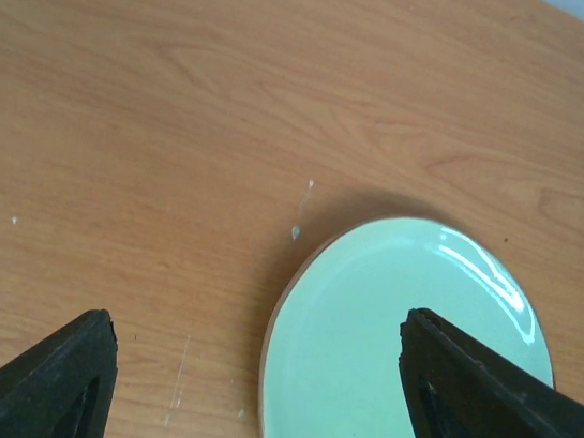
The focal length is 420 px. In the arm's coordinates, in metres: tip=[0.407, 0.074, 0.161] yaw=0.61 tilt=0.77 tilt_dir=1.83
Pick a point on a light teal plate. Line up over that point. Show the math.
Light teal plate: at (331, 383)
Spot straight below the gripper: (172, 315)
Error right in the picture ≈ 0.093 m
Error up in the picture ≈ -0.040 m
Picture right, in the arm's axes = (cos(yaw), sin(yaw)) = (cos(0.61), sin(0.61)) = (0.820, 0.573)
Picture up, in the arm's axes = (-sin(yaw), cos(yaw)) = (-0.573, 0.820)
Move = error right · picture right + error up · picture up = 0.093 · (0.820, 0.573) + (-0.040) · (-0.573, 0.820) = (0.099, 0.020) m
New position = tip + move = (0.407, 0.074) + (0.099, 0.020) = (0.506, 0.094) m
Distance to move = √(0.099² + 0.020²) = 0.101 m
Lined up to begin with (within 0.02 m)? 0.101 ≥ 0.02, so no
